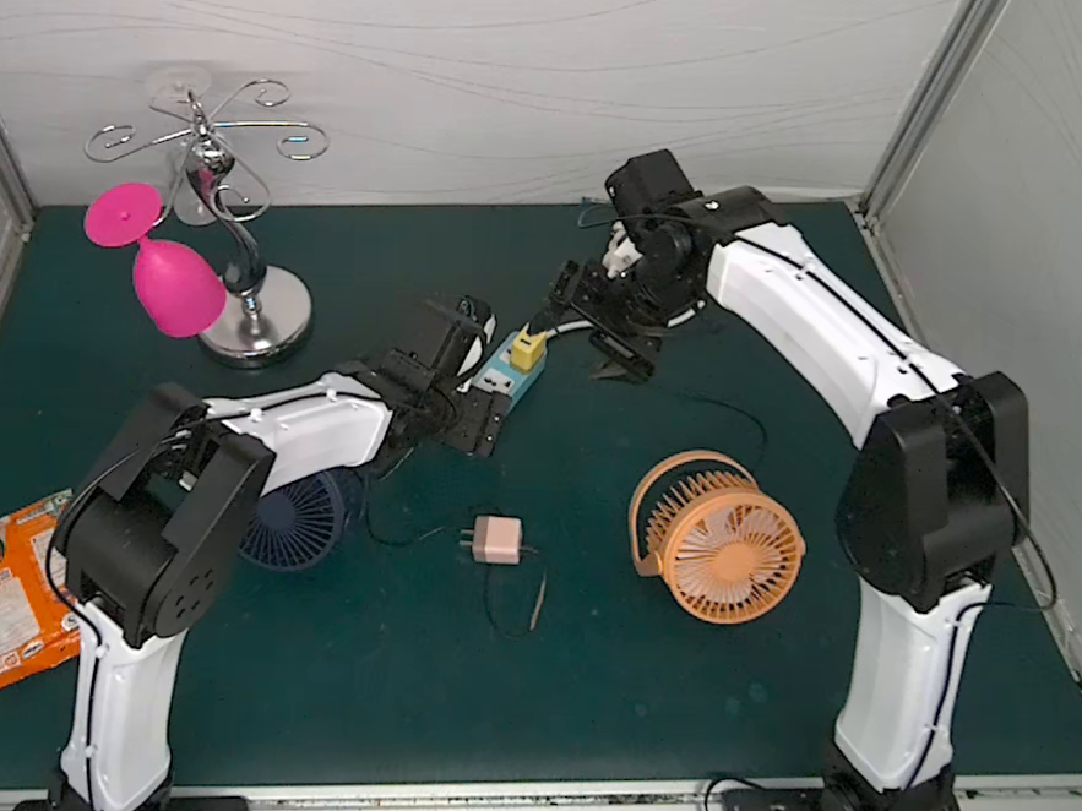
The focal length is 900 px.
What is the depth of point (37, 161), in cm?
120.6
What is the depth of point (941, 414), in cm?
54.6
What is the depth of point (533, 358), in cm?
101.4
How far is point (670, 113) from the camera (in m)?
1.166
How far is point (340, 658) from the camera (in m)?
0.854
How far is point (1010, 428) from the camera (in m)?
0.523
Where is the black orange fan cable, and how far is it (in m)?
(732, 404), 1.035 m
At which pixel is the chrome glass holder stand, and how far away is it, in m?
(266, 311), 1.119 m
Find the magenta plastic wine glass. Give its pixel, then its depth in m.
(178, 290), 0.927 m
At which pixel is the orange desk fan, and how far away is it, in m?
(726, 548), 0.823 m
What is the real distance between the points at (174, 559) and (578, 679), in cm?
49.1
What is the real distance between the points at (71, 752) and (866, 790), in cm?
57.2
